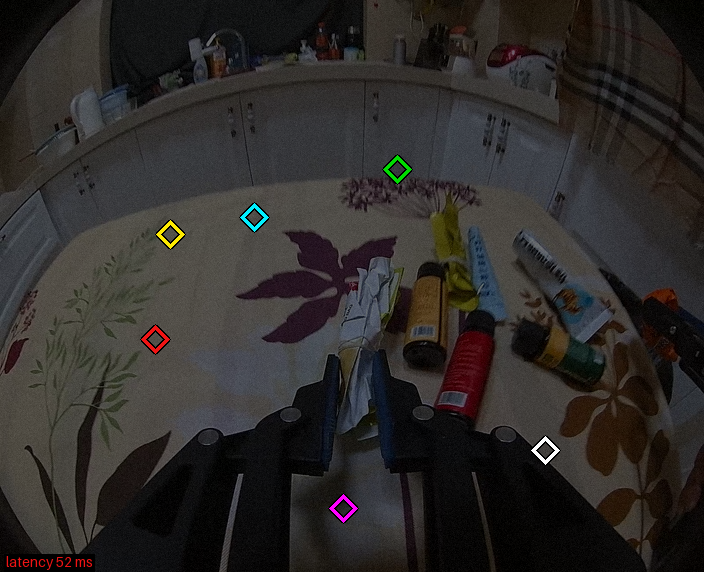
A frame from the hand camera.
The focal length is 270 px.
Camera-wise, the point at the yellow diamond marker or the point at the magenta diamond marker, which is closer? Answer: point at the magenta diamond marker
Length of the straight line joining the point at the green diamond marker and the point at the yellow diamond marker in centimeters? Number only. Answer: 97.7
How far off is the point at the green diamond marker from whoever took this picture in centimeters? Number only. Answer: 101.8
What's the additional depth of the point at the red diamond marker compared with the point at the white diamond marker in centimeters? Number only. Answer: 4.6
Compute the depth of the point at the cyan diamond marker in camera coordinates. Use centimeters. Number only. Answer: 24.7
